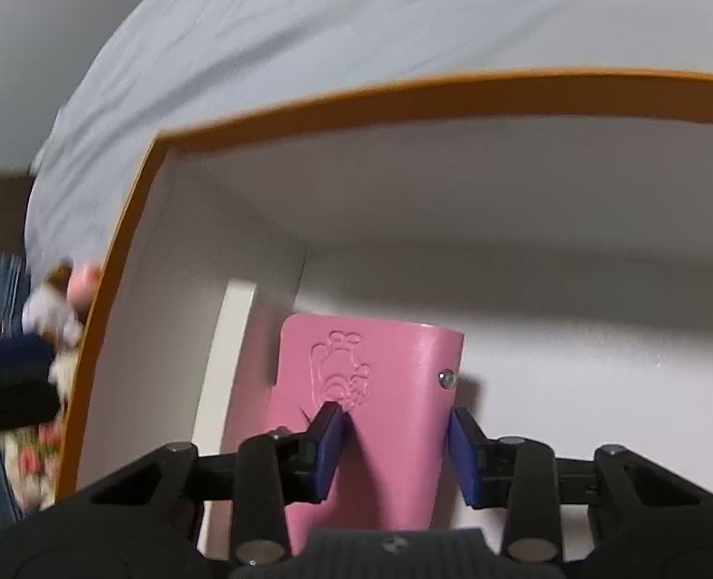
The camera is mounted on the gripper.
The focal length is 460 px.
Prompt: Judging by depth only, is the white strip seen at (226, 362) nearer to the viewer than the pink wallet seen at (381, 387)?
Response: No.

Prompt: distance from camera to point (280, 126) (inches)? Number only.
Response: 5.1

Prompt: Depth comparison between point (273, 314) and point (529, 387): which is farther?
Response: point (273, 314)

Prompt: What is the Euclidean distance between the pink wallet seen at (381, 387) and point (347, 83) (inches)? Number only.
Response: 8.1

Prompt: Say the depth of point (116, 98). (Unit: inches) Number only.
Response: 18.0

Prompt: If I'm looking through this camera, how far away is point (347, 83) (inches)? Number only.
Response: 10.3

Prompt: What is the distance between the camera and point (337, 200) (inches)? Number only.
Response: 6.7

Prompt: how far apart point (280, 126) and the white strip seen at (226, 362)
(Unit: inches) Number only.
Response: 3.6

